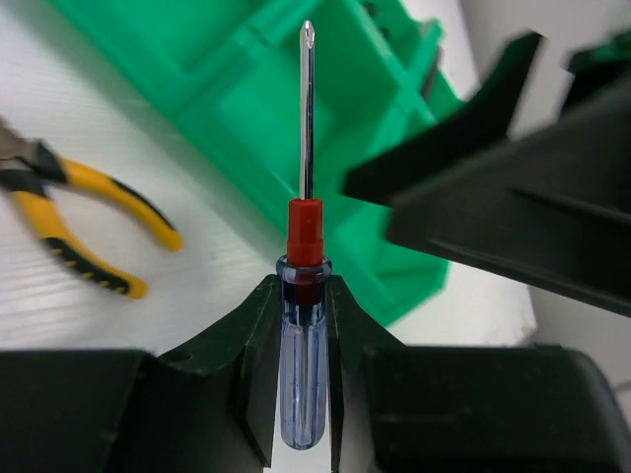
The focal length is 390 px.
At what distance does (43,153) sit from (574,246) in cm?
24.1

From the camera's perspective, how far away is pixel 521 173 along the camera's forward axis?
0.098 metres

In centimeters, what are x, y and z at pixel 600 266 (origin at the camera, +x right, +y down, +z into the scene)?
(7.7, 0.7, 10.3)

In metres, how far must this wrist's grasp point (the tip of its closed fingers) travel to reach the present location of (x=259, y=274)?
0.152

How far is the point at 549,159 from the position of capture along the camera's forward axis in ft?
0.321

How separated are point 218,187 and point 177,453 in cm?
25.7

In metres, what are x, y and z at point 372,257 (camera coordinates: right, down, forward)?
(0.054, 0.016, 0.388)

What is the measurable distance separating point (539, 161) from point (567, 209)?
0.015m

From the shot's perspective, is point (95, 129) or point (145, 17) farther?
point (145, 17)

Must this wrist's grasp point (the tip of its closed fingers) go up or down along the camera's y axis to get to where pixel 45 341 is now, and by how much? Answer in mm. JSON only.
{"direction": "down", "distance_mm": 35}

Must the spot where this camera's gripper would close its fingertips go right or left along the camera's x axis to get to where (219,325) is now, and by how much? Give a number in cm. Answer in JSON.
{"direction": "left", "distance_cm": 1.8}

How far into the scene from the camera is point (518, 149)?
9.7cm

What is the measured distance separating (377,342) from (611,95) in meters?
0.087

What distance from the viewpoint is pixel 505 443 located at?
0.029 m

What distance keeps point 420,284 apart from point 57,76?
0.989ft

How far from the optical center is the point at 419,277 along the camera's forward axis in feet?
1.135

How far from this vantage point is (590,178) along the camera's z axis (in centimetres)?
9.9

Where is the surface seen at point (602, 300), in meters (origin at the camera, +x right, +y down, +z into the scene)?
(0.073, 0.015, 0.098)

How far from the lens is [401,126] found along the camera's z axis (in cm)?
32.8

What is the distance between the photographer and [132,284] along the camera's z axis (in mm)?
219

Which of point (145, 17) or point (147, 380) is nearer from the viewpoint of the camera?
point (147, 380)

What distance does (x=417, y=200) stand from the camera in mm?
98

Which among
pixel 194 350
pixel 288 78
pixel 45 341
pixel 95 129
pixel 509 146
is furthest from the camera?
pixel 288 78

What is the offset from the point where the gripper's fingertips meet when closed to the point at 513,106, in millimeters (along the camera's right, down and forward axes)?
(97, -80, 29)

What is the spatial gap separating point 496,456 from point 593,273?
9.7cm

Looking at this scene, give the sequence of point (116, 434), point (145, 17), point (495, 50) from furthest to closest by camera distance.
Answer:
point (495, 50), point (145, 17), point (116, 434)

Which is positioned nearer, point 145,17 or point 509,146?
point 509,146
